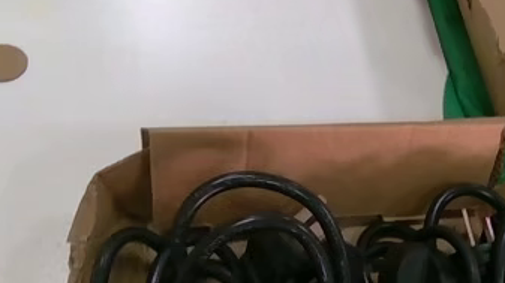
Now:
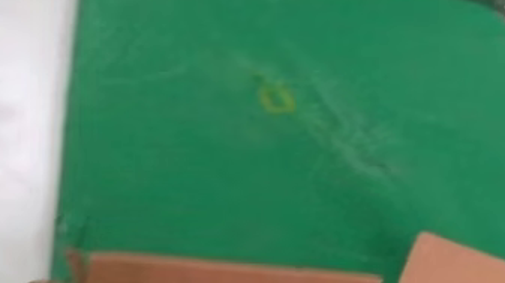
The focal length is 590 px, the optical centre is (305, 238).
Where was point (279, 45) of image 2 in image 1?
out of view
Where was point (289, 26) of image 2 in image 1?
out of view
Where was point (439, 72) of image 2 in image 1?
out of view
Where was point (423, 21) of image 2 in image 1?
out of view
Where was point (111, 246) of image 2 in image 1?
out of view
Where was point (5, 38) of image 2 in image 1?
out of view
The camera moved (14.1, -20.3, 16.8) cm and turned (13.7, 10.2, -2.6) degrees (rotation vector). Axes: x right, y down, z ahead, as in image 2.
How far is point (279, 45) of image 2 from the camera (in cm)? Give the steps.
In image 1: out of view, so can't triangulate
Estimated depth ≈ 57.9 cm
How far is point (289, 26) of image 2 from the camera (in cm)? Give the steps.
In image 1: out of view, so can't triangulate
Estimated depth ≈ 61.0 cm
